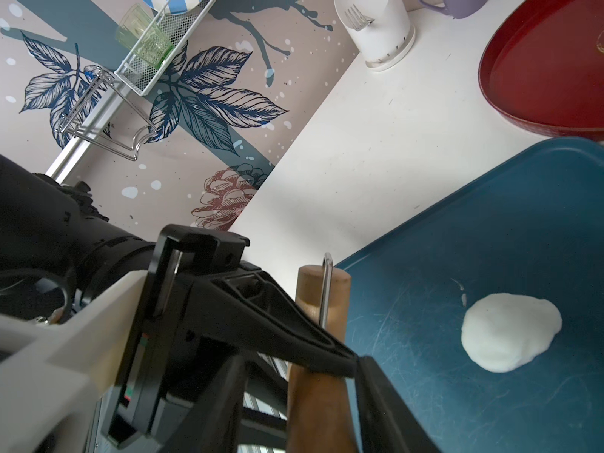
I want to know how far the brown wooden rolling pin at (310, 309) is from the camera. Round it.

15 centimeters.

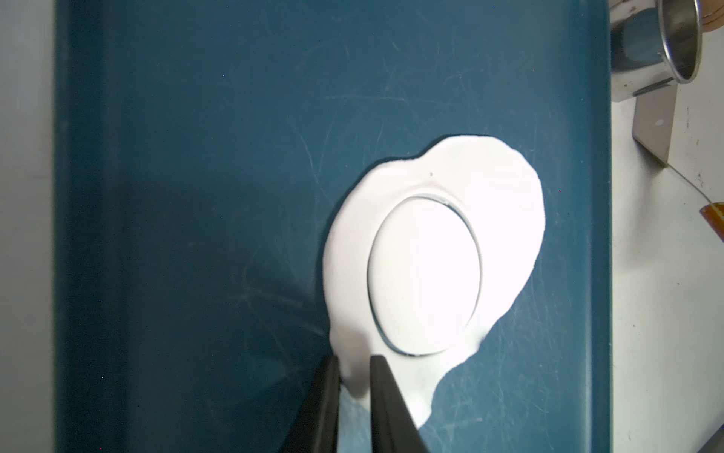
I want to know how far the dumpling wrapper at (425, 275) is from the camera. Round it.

11 centimeters.

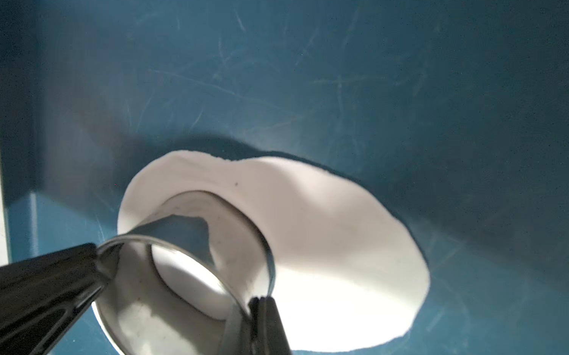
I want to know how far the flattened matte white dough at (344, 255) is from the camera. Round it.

10 centimeters.

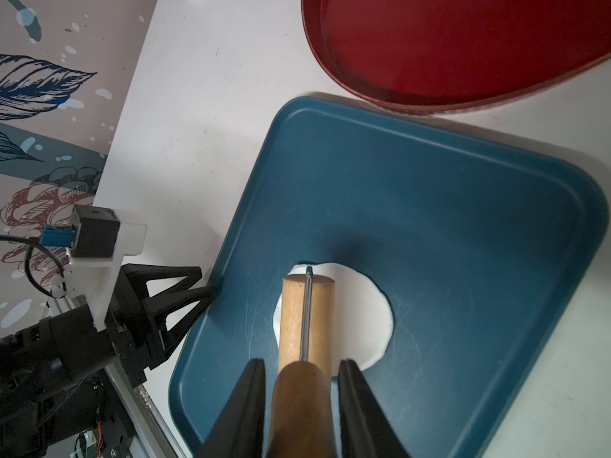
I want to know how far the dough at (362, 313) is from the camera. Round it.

22 centimeters.

